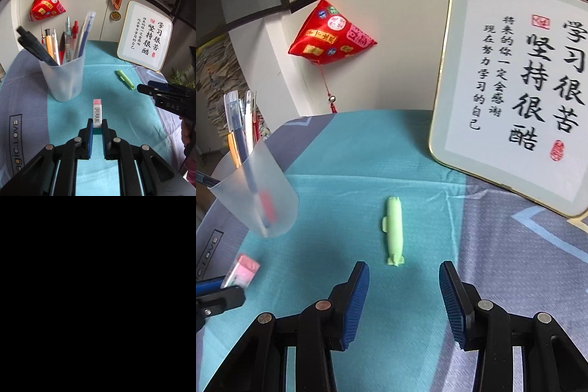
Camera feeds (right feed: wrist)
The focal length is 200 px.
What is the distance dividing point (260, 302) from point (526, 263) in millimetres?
251

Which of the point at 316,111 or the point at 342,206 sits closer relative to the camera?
the point at 342,206

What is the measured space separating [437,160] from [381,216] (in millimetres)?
92

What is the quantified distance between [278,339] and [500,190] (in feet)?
0.698

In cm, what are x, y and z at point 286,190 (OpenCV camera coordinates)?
(-11.7, -0.8, 20.7)

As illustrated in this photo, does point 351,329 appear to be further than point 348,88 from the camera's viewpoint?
No

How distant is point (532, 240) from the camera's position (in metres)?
0.147

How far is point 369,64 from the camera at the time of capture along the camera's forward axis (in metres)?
0.484

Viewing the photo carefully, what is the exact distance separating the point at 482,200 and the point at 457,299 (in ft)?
0.422

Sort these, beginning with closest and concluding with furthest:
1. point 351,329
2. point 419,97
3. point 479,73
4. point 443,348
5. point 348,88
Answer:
point 351,329, point 443,348, point 479,73, point 419,97, point 348,88

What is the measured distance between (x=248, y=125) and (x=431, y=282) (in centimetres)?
20.1

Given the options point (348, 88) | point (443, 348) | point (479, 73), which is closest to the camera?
point (443, 348)

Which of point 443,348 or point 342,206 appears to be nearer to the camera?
point 443,348

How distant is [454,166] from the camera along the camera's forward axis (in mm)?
217

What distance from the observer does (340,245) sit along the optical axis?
7.23 inches

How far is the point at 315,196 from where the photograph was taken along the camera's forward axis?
23.4 cm

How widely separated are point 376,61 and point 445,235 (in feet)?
1.678

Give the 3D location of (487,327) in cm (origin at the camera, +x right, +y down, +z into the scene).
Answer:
(3.6, 5.0, 6.0)

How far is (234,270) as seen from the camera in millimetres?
120

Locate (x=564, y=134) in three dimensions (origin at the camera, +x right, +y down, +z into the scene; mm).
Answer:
(155, -61, 131)

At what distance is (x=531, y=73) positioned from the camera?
0.131 metres

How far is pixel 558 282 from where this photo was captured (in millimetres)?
116

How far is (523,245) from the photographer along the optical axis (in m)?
0.147
